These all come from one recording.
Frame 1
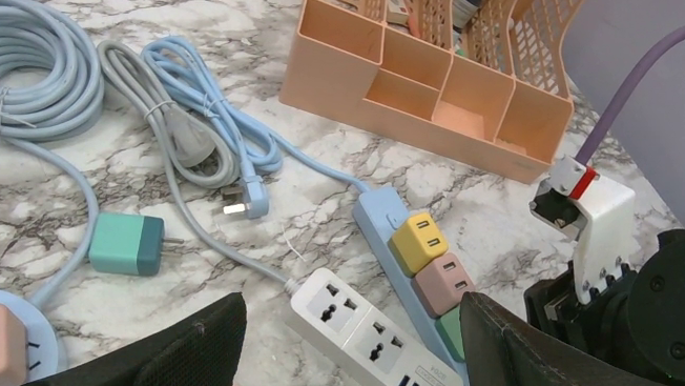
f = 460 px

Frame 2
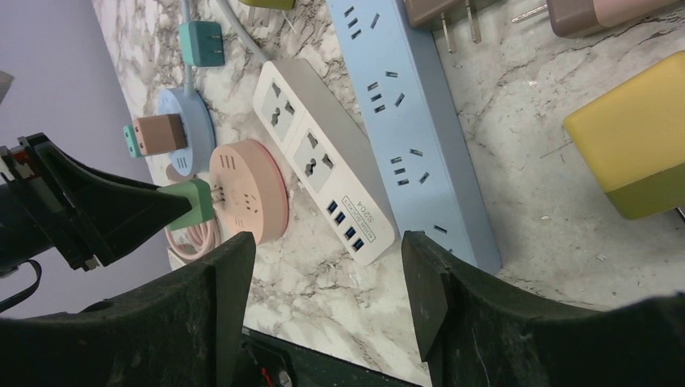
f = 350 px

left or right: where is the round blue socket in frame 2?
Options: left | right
left
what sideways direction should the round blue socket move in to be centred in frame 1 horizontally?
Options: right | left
right
